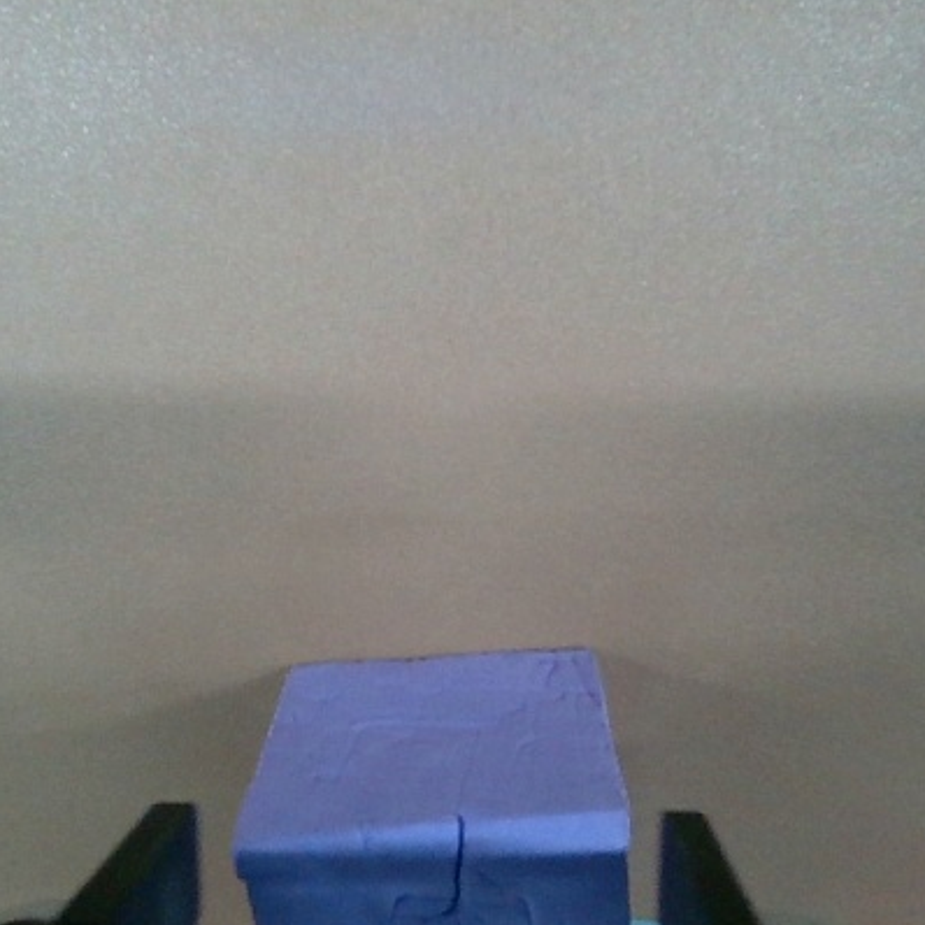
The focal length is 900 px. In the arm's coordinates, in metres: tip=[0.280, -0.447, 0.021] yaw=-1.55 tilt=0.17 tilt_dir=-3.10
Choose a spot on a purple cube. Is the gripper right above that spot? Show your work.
Purple cube: at (433, 856)
Going straight down, the gripper lands at: (429, 866)
Error right in the image ≈ 0.002 m
Error up in the image ≈ 0.021 m
Image right, in the arm's axes = (cos(yaw), sin(yaw)) = (cos(-1.55), sin(-1.55)) = (0.021, -1.000)
Image up, in the arm's axes = (-sin(yaw), cos(yaw)) = (1.000, 0.021)
Move = error right × image right + error up × image up = 0.002 × (0.021, -1.000) + 0.021 × (1.000, 0.021) = (0.021, -0.002) m
Goal = tip + move = (0.280, -0.447) + (0.021, -0.002) = (0.301, -0.449) m
Length of the move = √(0.021² + (-0.002)²) = 0.021 m
Lined up (within 0.02 m)? 0.021 ≥ 0.02, so no
